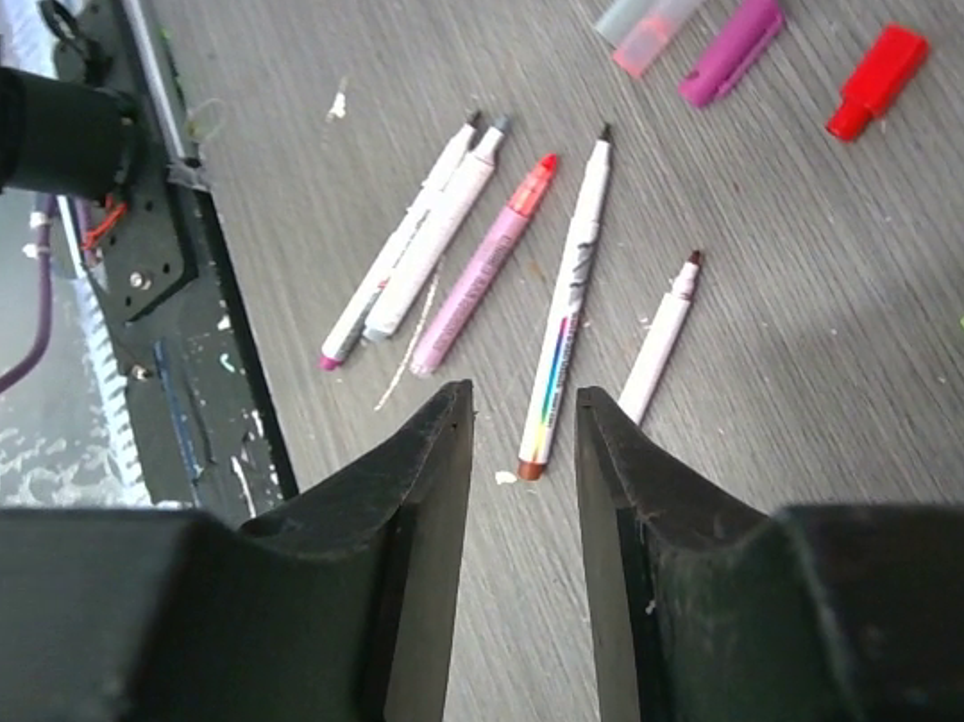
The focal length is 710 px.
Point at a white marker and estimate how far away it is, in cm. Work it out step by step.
Position in the image: (476, 168)
Endpoints: (370, 340), (507, 118)
Apparent size = √((507 − 370)² + (340 − 118)²) = 261 px
True size ≈ 11.1 cm
Distance = focal length × true size ÷ apparent size = 710 × 11.1 ÷ 261 = 30.2 cm
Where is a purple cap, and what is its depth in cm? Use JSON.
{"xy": [743, 40], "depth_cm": 22.6}
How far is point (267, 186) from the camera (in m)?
0.356
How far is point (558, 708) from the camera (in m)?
0.265
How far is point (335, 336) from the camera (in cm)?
31.5
